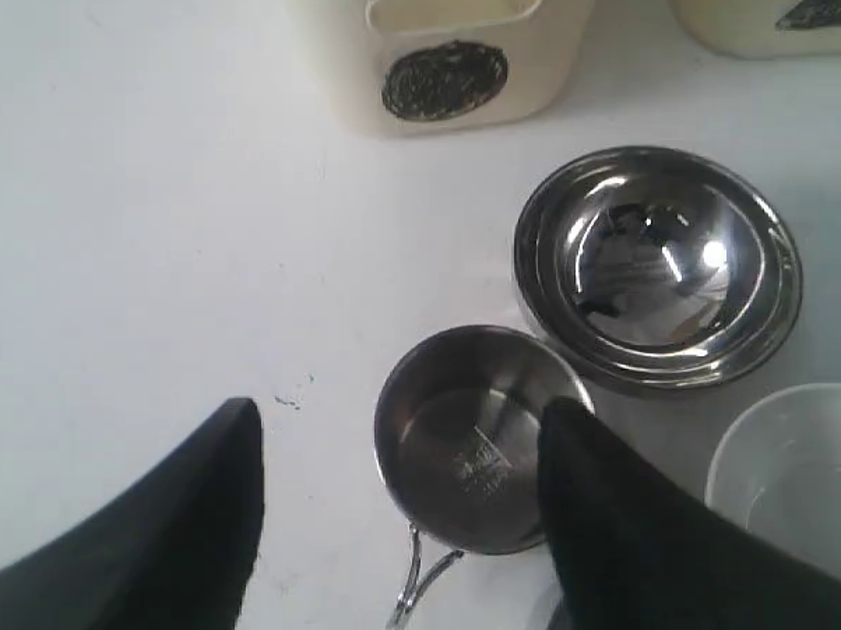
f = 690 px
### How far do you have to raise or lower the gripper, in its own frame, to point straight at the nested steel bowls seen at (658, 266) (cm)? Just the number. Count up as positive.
-4.2

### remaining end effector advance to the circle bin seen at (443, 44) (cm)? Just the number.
25.4

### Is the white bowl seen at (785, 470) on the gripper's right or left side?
right

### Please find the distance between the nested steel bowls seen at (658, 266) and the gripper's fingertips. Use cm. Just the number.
23.8

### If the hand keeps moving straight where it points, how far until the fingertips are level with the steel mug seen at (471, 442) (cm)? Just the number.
17.1

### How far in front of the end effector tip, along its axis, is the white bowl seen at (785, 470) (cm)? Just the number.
15.5

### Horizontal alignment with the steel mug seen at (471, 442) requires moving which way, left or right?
right

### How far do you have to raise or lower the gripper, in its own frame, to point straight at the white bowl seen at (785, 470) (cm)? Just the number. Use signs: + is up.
-12.1

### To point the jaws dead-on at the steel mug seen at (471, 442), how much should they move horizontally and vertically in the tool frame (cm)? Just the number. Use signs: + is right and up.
[3.5, -11.9]

